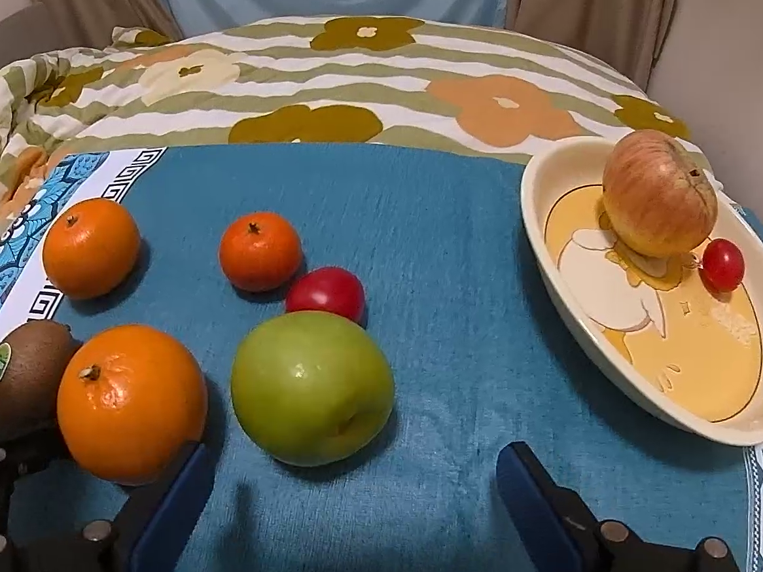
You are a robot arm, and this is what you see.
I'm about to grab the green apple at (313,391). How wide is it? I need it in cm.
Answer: Probably around 4.8 centimeters.
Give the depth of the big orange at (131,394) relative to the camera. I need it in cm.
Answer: Approximately 11.3 centimeters.
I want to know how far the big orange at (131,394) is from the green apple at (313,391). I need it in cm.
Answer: approx 6.0 centimeters
